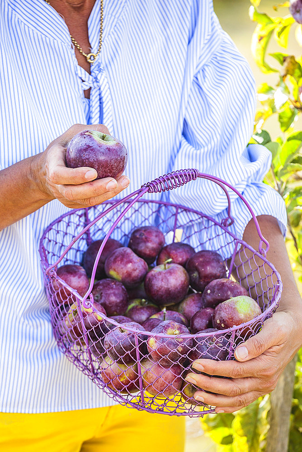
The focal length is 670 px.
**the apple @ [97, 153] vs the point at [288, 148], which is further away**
The point at [288, 148]

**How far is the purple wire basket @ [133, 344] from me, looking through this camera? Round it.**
About 0.81 meters

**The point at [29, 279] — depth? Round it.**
About 0.92 meters

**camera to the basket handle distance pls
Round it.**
About 0.82 meters

